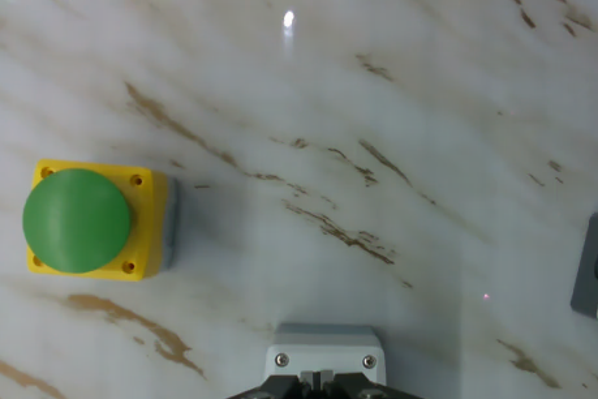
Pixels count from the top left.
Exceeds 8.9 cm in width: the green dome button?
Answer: nope
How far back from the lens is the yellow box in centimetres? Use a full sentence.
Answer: In this image, the depth of the yellow box is roughly 35.9 cm.
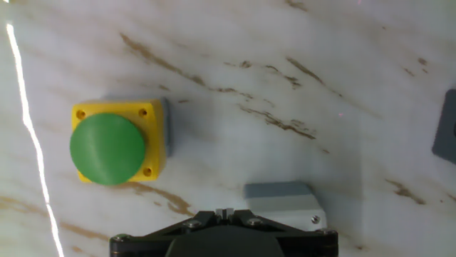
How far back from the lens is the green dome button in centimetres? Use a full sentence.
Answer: In this image, the depth of the green dome button is roughly 25.9 cm.
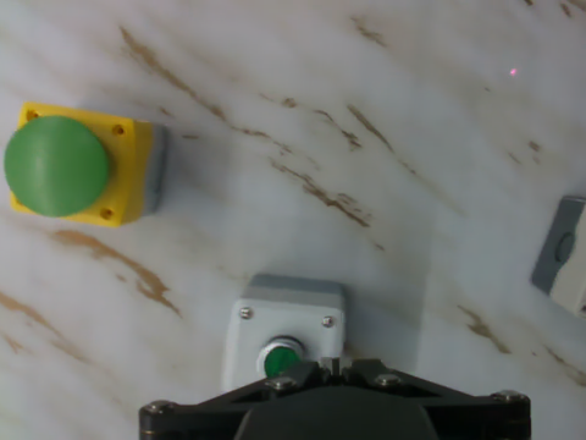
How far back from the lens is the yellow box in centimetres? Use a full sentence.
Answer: In this image, the depth of the yellow box is roughly 34.4 cm.
